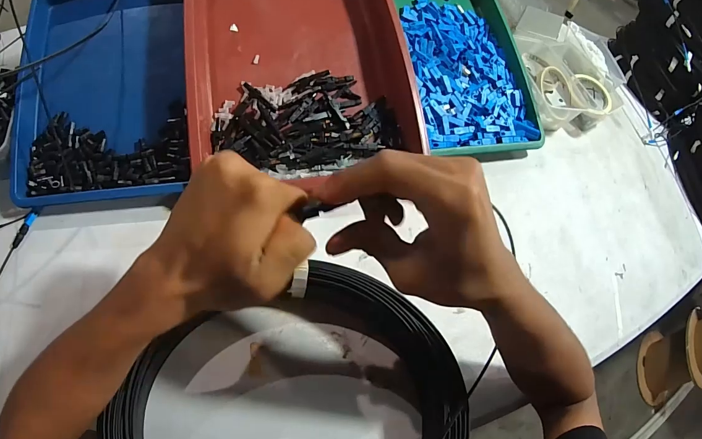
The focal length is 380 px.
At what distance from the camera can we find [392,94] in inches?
18.21

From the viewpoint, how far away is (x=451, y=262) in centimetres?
20.1

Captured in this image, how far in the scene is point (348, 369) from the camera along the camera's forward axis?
34.4cm

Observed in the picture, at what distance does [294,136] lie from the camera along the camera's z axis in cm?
42.5

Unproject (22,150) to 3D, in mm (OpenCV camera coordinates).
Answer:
(-373, -76, 312)

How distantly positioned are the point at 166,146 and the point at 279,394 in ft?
0.95

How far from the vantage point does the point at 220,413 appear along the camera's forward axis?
11.48 inches

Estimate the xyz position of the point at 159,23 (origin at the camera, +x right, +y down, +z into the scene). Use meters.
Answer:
(-0.236, -0.254, 0.397)

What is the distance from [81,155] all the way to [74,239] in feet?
0.33

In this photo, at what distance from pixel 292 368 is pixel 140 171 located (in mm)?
264

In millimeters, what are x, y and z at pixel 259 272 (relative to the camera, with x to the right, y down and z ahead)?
(-46, 27, 187)

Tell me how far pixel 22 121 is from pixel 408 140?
465 mm

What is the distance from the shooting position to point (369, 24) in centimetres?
47.6

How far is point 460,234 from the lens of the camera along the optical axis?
0.19 m

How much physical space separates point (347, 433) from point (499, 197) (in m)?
0.34

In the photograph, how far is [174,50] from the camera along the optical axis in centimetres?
39.9

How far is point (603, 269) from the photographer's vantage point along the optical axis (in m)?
0.47

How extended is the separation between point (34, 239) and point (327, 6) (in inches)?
18.79
